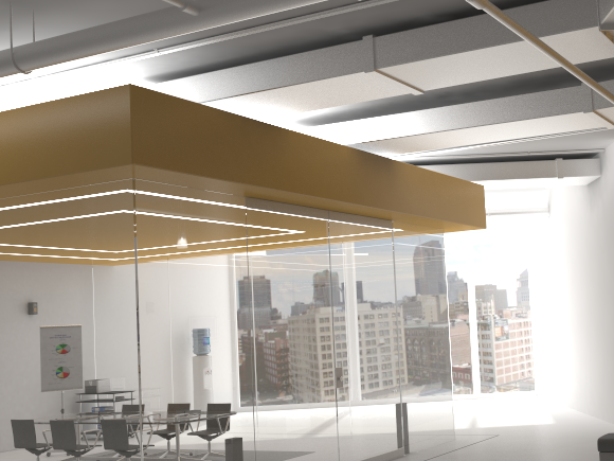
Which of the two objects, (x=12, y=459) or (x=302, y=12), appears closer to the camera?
(x=302, y=12)

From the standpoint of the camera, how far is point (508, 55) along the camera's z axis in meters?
8.15

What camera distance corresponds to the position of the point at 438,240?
14.5 meters

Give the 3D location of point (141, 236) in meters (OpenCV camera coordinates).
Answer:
(-1.53, 0.06, 8.94)

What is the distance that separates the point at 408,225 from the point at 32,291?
19.3 ft

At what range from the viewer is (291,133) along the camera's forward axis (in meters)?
10.3

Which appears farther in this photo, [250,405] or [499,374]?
[499,374]

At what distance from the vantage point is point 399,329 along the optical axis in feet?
43.0

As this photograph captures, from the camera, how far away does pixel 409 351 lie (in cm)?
1329

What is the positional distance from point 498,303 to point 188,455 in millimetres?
13915

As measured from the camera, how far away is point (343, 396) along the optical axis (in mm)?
11699

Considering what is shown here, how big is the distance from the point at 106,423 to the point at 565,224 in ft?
37.8

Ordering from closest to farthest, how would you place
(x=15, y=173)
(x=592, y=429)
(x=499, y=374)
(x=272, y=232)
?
(x=15, y=173) < (x=272, y=232) < (x=592, y=429) < (x=499, y=374)

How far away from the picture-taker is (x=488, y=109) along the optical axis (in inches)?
417

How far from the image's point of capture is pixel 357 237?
40.6 ft

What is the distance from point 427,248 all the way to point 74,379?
21.2 feet

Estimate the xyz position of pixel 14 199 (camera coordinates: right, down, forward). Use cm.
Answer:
(-291, -30, 976)

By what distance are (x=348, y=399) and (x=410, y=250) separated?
9.05 feet

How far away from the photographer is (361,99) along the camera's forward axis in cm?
956

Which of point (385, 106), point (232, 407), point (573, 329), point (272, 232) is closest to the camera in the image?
point (232, 407)

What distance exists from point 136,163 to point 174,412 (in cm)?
245

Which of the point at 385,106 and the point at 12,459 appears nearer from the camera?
the point at 12,459

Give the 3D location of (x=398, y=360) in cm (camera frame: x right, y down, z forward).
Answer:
(128, 182, 1301)
